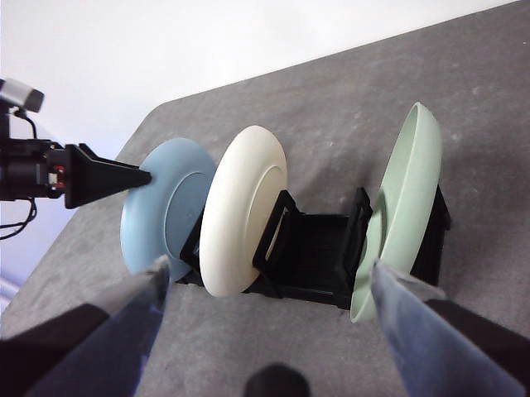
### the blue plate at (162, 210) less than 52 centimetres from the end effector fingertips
yes

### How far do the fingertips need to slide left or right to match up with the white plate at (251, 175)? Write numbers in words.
two centimetres left

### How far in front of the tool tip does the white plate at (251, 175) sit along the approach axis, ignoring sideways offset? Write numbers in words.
twenty-three centimetres

